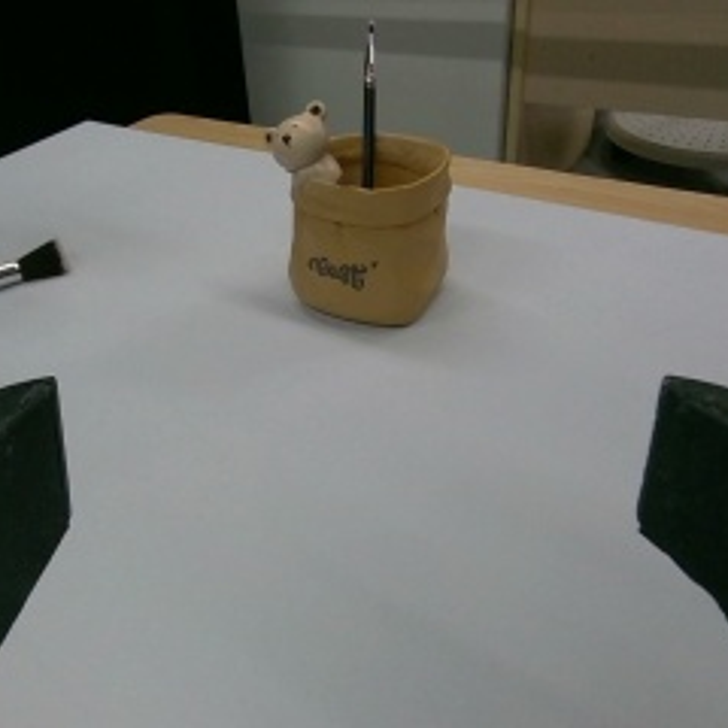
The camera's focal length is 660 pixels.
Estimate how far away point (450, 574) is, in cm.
22.5
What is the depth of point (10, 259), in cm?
45.8
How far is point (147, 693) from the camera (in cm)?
20.5
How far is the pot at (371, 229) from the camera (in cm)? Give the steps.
Actual span ≈ 7.4 cm
Edge pixels: (294, 226), (445, 232)
Span in the image = √((445 - 294)² + (232 - 226)²) = 151 px
Depth = focal length · actual span / span in the image = 660 · 7.4 / 151 = 32.3 cm
